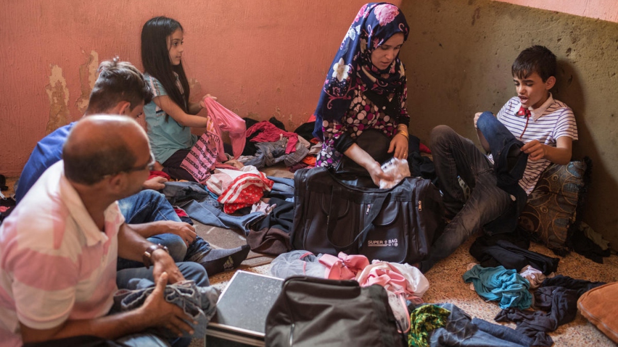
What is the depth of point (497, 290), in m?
2.345
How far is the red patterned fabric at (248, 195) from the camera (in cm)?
294.9
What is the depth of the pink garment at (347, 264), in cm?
232.8
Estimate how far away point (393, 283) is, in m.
2.236
